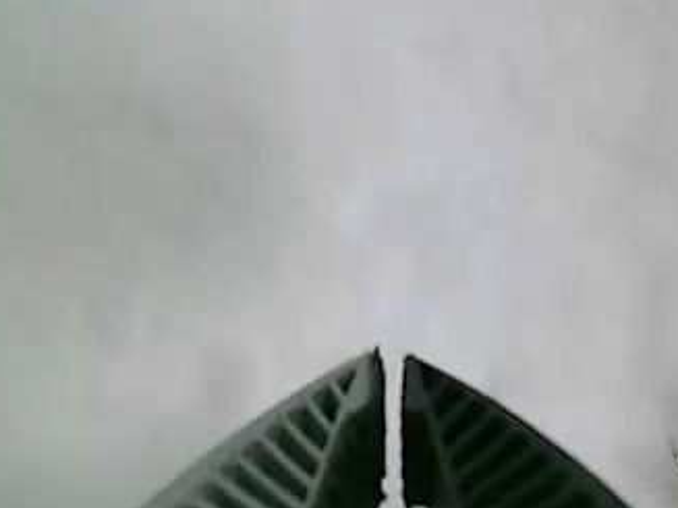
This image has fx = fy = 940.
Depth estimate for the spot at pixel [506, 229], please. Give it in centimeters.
Estimated at 15.1 centimeters.
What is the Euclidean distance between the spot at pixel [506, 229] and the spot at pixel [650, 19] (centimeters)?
3.9 centimeters
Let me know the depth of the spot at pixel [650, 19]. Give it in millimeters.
About 140 millimeters from the camera.
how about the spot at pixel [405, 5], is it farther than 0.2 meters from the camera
No.
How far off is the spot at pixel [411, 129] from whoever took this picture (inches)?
About 5.9 inches from the camera.
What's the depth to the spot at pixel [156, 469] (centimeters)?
About 17.3 centimeters from the camera.
